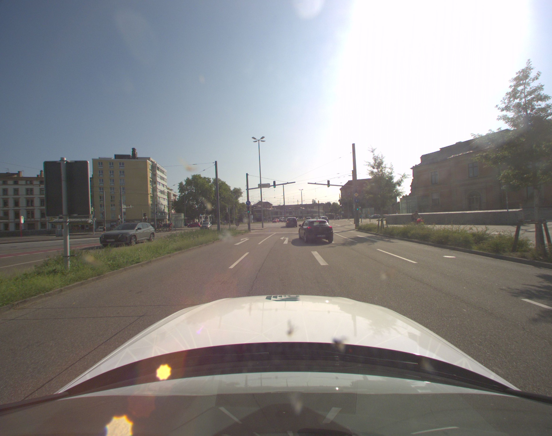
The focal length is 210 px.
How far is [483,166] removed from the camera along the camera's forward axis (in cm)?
766

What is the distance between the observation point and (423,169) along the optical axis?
138 feet

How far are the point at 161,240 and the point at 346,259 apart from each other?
1141 cm

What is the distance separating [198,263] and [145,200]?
74608mm

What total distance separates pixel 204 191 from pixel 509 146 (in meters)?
76.1

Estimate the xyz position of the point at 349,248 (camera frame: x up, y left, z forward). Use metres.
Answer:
(-1.51, -3.29, 9.77)

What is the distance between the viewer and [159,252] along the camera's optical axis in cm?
887

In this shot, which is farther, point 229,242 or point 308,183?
point 308,183

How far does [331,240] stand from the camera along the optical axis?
1221 centimetres

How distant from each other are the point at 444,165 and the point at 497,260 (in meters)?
41.3

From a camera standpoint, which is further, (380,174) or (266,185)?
(266,185)

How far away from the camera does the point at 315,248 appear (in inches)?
403

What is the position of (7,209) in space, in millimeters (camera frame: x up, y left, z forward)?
(2026, 80113, 60852)

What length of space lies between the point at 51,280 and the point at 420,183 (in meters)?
51.9

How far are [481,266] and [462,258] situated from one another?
1323 millimetres

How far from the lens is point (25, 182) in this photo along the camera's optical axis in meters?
61.7

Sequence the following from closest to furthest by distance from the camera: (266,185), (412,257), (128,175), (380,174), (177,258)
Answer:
1. (412,257)
2. (177,258)
3. (380,174)
4. (266,185)
5. (128,175)

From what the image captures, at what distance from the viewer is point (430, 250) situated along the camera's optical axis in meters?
8.91

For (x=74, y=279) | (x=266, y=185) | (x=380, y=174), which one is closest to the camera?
(x=74, y=279)

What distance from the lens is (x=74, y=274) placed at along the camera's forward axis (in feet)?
17.2

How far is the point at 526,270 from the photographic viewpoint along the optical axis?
545 centimetres

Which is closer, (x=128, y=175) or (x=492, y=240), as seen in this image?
(x=492, y=240)

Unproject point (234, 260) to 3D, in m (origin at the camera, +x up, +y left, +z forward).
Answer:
(-1.59, 1.67, 7.56)
